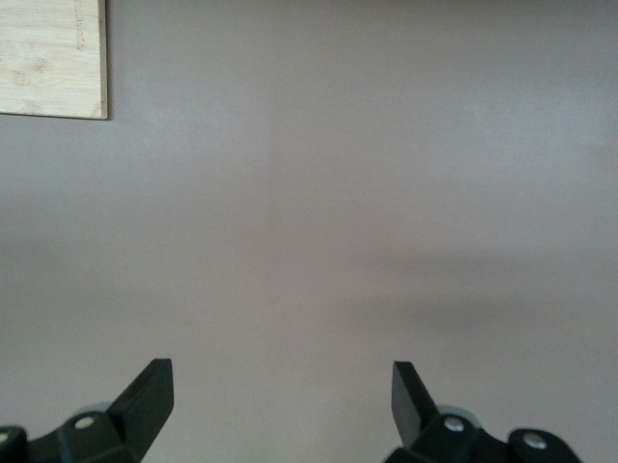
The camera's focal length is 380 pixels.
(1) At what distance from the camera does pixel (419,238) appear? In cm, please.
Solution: about 56.5 cm
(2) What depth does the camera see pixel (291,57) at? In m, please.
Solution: about 0.521 m
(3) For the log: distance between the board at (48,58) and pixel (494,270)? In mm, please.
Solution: about 712 mm
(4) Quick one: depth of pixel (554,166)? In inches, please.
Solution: about 21.6 in
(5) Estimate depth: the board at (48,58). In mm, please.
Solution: about 508 mm
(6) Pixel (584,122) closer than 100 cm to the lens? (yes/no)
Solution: yes
